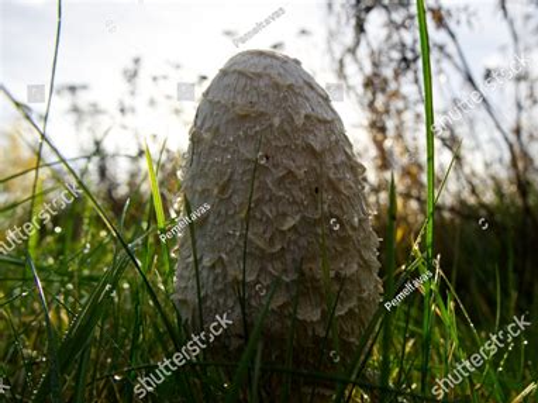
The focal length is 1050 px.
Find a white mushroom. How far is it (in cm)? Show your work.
Position in the image: (279, 217)
Endpoints: (248, 51), (304, 369)
Apparent size = √((304 - 248)² + (369 - 51)²) = 323 px
Physical size ≈ 10.0 cm
Distance from the camera = focal length × physical size / apparent size = 1050 × 10.0 / 323 = 32.5 cm
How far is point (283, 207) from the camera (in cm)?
31.9
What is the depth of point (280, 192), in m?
0.319
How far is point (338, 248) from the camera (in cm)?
32.5
